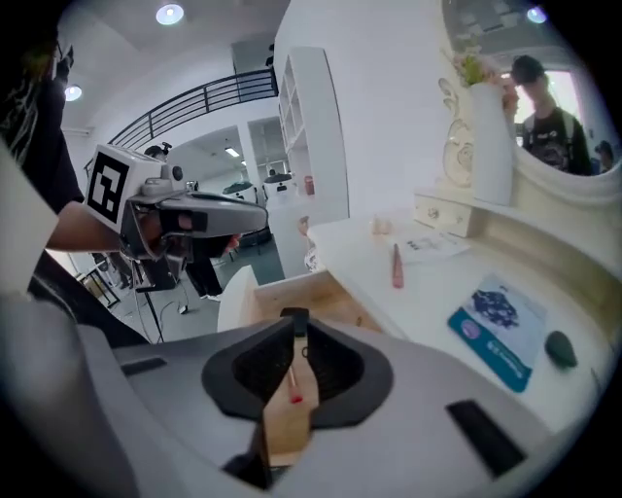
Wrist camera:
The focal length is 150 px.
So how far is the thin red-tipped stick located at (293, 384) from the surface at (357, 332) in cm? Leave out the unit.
22.1
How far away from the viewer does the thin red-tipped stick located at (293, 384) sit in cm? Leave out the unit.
19.8
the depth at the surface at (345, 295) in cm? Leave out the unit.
35.5
